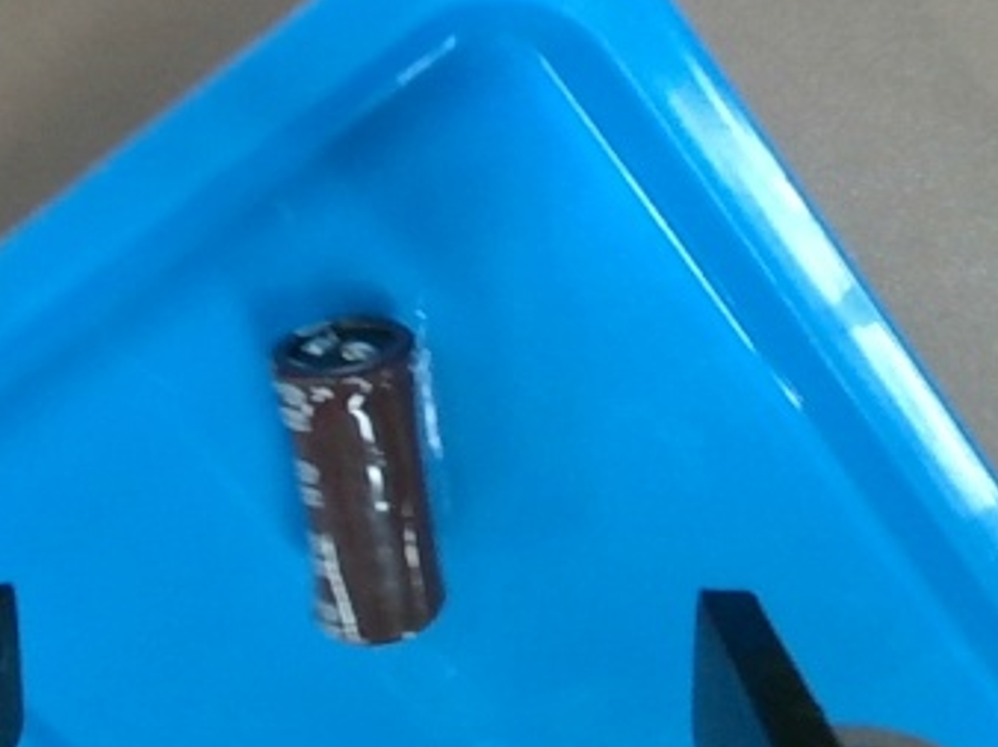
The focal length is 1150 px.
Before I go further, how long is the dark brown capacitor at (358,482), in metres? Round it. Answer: 0.07
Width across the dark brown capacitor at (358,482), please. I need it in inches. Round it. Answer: 1
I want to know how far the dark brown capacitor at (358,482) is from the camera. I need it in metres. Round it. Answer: 0.22
